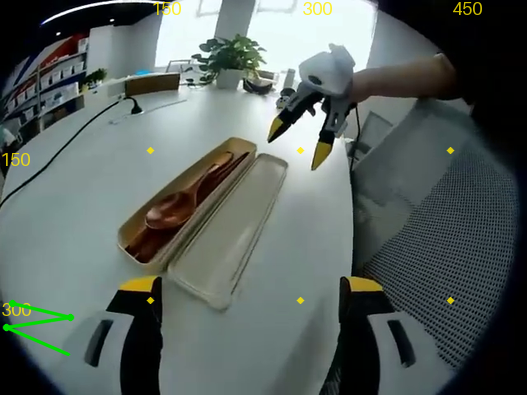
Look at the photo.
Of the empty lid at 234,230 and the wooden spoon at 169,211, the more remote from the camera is the empty lid.
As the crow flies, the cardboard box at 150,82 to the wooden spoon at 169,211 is 34.3 inches.
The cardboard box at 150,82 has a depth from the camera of 23.6 inches.
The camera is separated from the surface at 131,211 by 6.2 inches.
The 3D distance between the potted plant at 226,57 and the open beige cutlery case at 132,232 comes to 38.7 inches.
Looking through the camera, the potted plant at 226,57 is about 27.7 inches away.
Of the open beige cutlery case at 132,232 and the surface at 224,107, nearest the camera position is the open beige cutlery case at 132,232.
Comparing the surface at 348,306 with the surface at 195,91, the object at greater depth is the surface at 195,91.
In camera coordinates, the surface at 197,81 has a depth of 27.8 inches.
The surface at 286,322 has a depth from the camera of 4.5 inches.
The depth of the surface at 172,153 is 10.0 inches.
